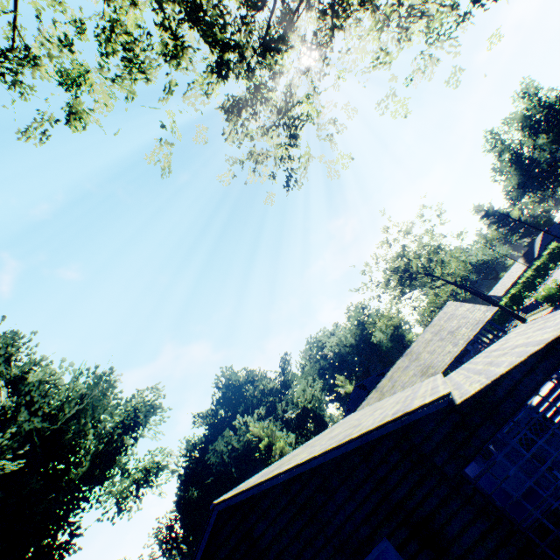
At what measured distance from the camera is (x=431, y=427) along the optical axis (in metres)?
5.84

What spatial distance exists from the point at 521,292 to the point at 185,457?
69014 mm

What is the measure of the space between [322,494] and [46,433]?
28.0 meters

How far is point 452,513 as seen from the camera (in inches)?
226

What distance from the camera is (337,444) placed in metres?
6.60

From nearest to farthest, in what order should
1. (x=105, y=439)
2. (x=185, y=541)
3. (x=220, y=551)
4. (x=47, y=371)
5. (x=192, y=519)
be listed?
(x=220, y=551) → (x=47, y=371) → (x=105, y=439) → (x=185, y=541) → (x=192, y=519)

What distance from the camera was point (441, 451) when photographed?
5.67 meters

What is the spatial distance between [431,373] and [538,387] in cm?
1074

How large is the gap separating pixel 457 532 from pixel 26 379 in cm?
3327

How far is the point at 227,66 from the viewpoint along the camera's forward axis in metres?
8.51

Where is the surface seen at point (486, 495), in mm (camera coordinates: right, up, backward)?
(4394, -4580, -5945)

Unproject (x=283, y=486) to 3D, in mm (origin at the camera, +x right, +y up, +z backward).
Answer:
(81, -5465, -7426)

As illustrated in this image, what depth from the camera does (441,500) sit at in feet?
19.2

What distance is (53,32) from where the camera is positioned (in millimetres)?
9188

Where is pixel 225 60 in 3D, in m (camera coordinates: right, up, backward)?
(-1.66, 6.65, -8.50)

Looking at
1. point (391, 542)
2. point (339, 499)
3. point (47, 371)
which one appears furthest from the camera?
point (47, 371)

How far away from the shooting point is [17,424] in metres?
22.0

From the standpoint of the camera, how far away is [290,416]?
47469mm

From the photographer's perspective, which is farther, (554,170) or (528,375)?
(554,170)

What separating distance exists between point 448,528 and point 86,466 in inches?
1260

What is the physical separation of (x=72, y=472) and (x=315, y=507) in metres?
29.9

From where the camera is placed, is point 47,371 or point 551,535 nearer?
point 551,535

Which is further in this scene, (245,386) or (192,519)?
(245,386)
